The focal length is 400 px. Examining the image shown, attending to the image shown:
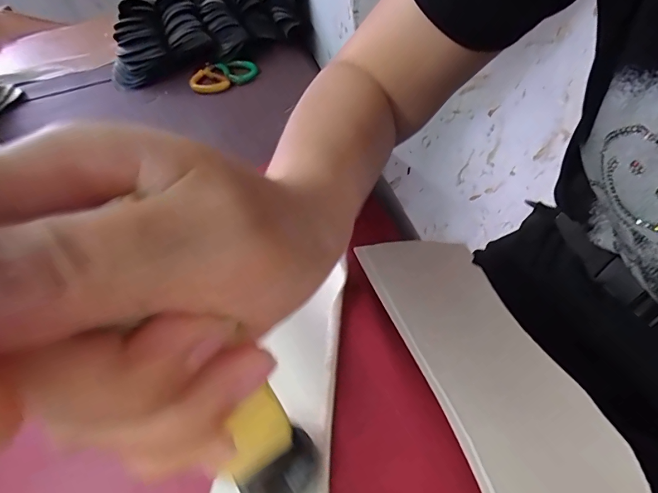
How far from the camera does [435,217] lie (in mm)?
685

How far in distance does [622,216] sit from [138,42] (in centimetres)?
67.8

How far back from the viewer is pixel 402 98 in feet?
0.90

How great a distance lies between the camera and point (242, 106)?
0.63 m

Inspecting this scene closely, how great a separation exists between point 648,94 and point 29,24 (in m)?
1.46

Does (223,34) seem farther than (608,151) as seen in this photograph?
Yes

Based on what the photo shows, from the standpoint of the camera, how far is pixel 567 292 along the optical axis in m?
0.32

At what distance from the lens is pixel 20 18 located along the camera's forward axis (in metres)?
1.07

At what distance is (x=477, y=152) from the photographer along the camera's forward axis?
614mm

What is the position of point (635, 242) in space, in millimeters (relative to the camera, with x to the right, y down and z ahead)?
(170, -2, 223)

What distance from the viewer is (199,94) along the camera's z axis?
59.0 centimetres

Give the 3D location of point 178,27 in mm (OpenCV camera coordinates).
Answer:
(-234, -341, 627)

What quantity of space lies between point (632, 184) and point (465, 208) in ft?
1.59

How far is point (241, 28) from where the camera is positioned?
25.62 inches

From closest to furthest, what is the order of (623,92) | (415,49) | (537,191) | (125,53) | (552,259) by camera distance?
(623,92), (415,49), (552,259), (125,53), (537,191)

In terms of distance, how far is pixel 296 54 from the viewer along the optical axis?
0.67 m

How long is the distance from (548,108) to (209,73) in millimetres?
526

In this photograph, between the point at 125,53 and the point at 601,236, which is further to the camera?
the point at 125,53

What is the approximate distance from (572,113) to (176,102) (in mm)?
598

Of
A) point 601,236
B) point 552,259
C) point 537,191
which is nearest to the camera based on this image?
point 601,236

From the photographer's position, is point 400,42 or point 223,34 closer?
point 400,42

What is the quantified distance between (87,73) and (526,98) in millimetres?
759

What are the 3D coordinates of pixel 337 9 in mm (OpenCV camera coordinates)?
(10, -307, 521)
